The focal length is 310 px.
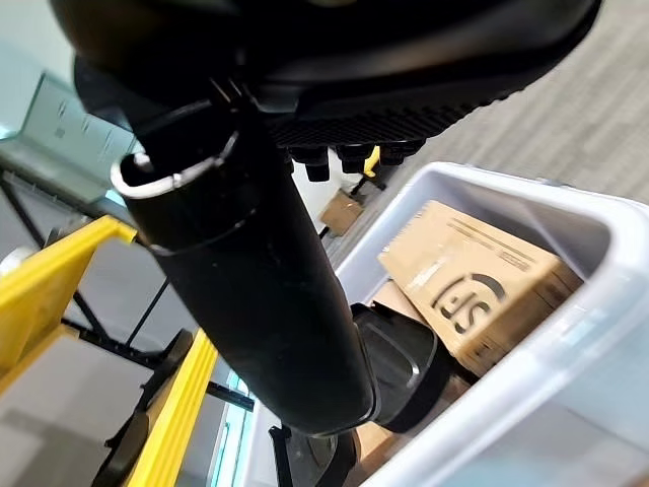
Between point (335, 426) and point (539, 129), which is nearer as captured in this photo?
point (335, 426)

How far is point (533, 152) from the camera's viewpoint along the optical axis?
102.7 cm

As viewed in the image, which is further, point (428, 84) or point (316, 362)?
point (316, 362)

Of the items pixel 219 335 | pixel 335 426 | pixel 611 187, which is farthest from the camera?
pixel 611 187

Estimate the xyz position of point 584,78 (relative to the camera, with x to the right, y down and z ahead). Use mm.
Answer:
(869, -578, 1010)

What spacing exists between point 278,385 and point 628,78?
4.260ft

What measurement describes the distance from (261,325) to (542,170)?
3.807ft

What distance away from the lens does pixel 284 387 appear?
0.230 ft

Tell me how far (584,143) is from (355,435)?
1.011 metres

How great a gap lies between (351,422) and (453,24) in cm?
9.1

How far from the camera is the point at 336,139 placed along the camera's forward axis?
0.067 meters

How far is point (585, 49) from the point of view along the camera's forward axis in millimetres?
1083

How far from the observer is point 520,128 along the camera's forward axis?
1162 millimetres

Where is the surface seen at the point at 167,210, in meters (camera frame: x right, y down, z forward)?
(-0.025, -0.007, 0.049)

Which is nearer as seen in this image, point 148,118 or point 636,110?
point 148,118

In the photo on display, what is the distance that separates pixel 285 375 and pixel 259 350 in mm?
10

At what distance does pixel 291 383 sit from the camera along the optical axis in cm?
7.0

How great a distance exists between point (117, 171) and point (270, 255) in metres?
0.027

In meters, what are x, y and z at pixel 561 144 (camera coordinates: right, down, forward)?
(0.731, -0.332, 0.942)

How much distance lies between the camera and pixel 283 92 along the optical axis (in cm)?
4.9

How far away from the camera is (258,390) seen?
70 millimetres

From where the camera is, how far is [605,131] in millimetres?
831

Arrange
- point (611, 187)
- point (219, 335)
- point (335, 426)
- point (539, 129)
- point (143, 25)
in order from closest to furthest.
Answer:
point (143, 25) → point (219, 335) → point (335, 426) → point (611, 187) → point (539, 129)
